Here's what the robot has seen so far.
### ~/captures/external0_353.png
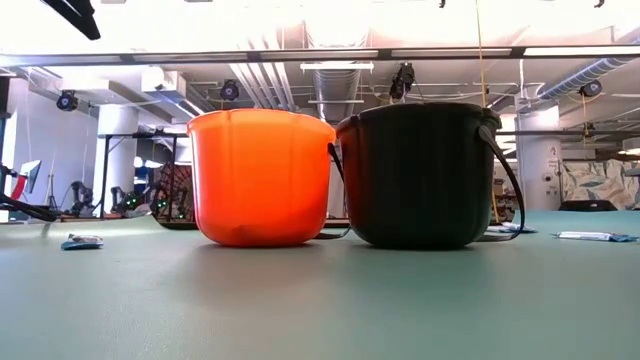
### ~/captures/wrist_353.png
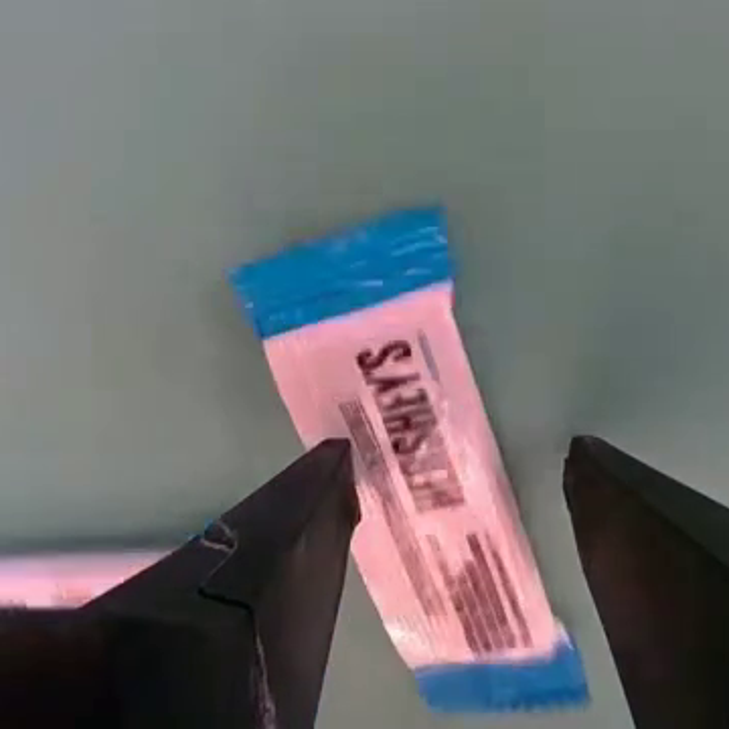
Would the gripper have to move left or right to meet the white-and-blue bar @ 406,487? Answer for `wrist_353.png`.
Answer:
Left, I think.
